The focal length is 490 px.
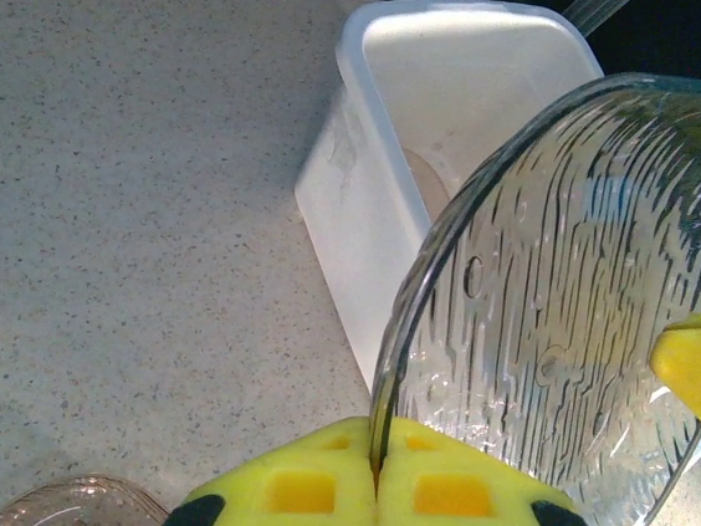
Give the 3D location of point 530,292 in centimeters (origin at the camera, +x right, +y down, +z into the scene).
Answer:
(4.7, 0.8, 12.5)

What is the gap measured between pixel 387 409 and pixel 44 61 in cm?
43.1

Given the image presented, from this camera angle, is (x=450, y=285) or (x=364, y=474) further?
(x=450, y=285)

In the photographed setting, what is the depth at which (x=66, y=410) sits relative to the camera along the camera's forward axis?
319 mm

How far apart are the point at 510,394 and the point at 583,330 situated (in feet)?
0.106

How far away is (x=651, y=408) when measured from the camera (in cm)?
15.7

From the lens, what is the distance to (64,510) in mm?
302

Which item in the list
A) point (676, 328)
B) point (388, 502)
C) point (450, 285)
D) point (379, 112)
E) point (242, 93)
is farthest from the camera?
point (242, 93)

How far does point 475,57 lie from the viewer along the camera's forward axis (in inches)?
15.16

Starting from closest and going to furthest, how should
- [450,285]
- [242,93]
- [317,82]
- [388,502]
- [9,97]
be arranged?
[388,502], [450,285], [9,97], [242,93], [317,82]

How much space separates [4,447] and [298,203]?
269 millimetres

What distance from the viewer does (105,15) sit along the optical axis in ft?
1.361

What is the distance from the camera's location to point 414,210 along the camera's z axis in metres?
0.260

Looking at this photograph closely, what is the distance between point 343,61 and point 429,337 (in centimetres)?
21.5

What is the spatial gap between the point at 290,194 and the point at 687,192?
33.7cm

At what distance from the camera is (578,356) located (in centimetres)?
14.1

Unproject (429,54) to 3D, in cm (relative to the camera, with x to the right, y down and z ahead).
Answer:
(5.9, -15.4, 35.6)

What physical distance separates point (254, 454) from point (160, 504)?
0.222 feet

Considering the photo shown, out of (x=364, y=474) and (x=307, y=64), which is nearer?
(x=364, y=474)

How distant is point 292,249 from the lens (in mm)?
418

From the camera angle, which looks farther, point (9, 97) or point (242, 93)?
point (242, 93)

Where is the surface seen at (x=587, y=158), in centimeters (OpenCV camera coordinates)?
(5.8, -2.6, 11.6)

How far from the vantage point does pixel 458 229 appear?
0.077 m
